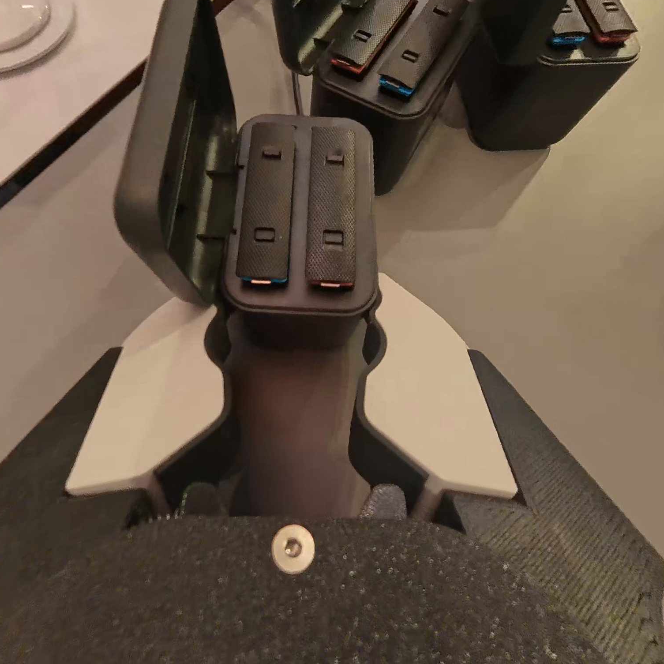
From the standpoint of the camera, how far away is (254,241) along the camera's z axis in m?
0.103

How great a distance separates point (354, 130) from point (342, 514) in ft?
0.451

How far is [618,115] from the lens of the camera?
8.06 inches

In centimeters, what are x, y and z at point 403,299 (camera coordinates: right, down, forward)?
(2.2, -1.1, 11.3)

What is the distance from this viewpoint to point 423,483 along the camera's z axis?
0.067m

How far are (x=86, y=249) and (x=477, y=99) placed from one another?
0.204 m

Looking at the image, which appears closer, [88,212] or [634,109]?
[88,212]

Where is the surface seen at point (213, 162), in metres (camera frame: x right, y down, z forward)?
(-0.036, -0.052, 0.102)

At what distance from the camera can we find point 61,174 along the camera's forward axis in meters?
0.158

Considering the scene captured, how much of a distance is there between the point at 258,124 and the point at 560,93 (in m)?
0.136

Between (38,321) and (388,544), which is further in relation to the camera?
(38,321)

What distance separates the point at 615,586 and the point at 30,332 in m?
0.187

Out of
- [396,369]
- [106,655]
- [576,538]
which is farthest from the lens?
[396,369]

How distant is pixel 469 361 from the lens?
0.092m

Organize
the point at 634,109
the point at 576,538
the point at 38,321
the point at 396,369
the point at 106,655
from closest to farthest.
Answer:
the point at 106,655
the point at 576,538
the point at 396,369
the point at 38,321
the point at 634,109

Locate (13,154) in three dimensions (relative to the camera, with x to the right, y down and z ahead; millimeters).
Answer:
(-156, -87, 154)

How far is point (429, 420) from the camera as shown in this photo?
0.076m

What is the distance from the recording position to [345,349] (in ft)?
0.500

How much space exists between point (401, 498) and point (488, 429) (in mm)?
25

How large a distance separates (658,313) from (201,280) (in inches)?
7.75

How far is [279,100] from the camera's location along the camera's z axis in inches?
7.26

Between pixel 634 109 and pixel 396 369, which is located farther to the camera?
pixel 634 109

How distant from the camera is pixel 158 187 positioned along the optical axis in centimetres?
6.4
